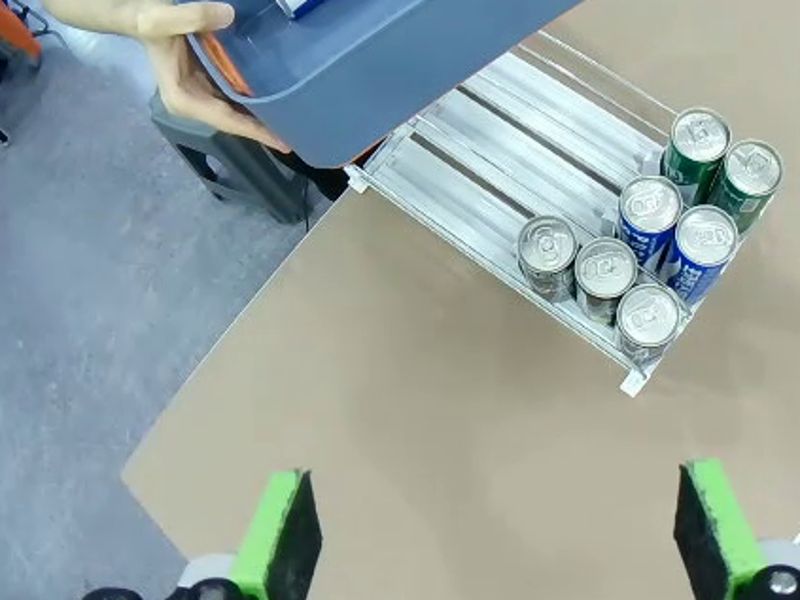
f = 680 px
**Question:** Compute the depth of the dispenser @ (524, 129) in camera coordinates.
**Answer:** 0.730 meters

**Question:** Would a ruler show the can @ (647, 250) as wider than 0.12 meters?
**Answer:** no

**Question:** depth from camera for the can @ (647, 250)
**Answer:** 0.578 meters

